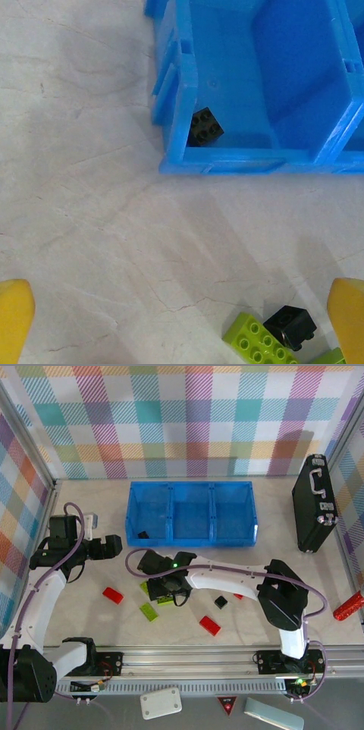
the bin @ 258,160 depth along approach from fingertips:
18cm
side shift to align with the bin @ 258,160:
7cm right
